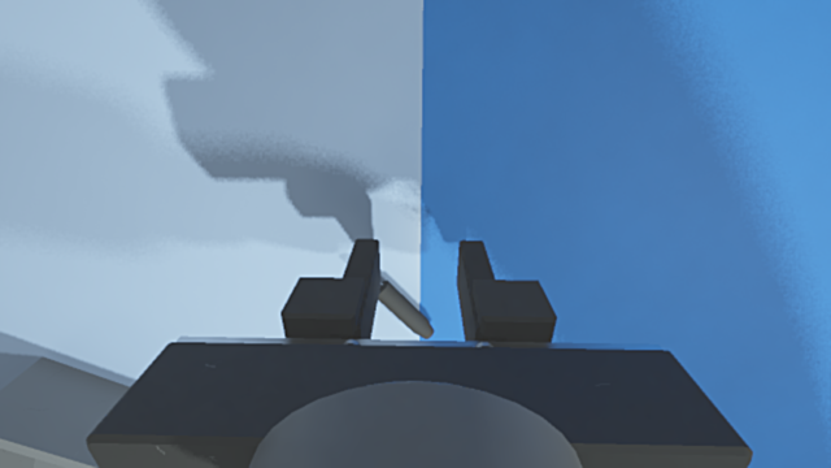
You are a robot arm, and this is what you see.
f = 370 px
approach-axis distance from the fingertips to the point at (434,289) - 0.7 in.
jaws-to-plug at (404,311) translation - Left: 0.3 in; down: 1.3 in; forward: 0.3 in.
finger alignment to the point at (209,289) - Left: 4.0 in; down: 1.0 in.
